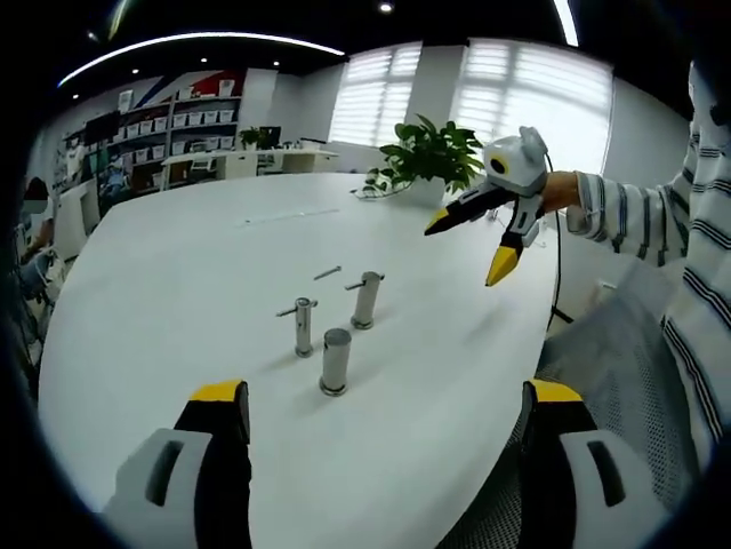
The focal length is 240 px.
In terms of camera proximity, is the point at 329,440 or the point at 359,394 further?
the point at 359,394

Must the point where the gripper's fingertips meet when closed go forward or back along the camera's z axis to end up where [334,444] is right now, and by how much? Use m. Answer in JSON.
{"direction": "forward", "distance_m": 0.037}

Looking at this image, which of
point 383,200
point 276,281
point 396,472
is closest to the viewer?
point 396,472

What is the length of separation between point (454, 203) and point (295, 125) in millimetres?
5643

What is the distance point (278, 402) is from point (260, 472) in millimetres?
66

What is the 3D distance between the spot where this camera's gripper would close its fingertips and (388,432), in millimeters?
86

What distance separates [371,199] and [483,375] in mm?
716

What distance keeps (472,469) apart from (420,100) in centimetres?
330.0

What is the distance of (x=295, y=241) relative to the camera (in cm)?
42.7

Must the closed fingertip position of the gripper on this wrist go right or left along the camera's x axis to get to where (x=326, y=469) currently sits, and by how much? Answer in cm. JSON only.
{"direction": "left", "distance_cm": 4.3}

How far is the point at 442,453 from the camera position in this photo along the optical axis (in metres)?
0.16

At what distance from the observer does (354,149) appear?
3349 mm

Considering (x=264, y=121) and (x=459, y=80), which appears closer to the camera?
(x=459, y=80)

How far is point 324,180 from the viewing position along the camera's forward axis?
3.346 feet

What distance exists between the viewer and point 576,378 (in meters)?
0.21

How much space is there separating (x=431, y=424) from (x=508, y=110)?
276.5cm

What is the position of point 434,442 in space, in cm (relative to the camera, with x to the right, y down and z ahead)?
(4.5, 13.6, 16.7)

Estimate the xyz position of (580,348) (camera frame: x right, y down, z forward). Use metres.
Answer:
(0.272, 0.093, 0.236)

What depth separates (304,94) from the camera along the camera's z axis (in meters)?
3.94

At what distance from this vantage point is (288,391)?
18.3 cm

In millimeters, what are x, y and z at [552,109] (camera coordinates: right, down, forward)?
(1674, -1663, 1460)

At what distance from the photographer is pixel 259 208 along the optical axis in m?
0.56

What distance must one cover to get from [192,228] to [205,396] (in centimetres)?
49.6

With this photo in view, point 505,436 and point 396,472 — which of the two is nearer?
point 396,472

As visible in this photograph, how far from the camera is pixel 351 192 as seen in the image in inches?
30.80

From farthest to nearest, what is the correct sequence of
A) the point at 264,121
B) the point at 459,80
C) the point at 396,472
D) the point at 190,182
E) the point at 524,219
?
the point at 264,121 → the point at 190,182 → the point at 459,80 → the point at 524,219 → the point at 396,472

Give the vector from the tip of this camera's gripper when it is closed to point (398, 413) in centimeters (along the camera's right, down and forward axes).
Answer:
(1.2, 5.7, 7.3)
